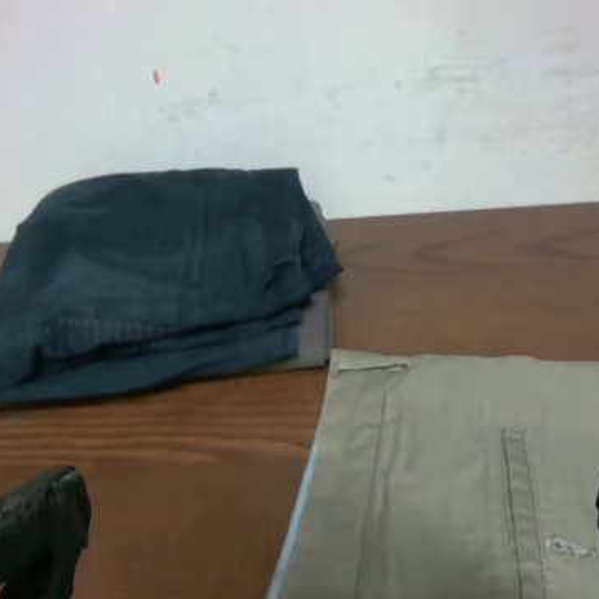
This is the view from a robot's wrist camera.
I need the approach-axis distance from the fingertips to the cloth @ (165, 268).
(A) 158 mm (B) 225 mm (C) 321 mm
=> C
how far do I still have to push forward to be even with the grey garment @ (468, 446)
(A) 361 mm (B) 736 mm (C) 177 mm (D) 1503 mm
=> C
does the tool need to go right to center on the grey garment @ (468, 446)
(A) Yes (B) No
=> A
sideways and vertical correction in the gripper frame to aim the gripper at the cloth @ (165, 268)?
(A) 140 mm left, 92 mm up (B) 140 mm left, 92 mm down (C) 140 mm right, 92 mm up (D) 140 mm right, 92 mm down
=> B
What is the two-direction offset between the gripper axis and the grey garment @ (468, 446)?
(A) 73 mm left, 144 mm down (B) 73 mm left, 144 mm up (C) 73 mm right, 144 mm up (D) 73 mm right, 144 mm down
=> D
